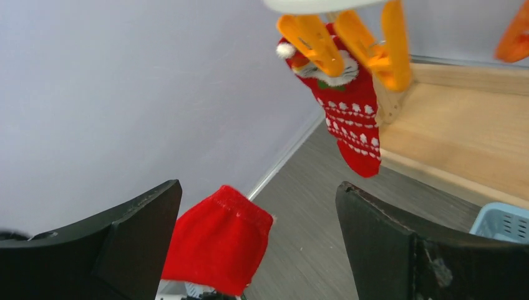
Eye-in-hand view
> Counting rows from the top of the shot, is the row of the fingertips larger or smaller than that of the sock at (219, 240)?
smaller
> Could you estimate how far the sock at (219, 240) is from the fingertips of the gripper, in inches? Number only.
2.9
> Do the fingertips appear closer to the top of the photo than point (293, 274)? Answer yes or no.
yes
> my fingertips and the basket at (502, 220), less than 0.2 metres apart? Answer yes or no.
no
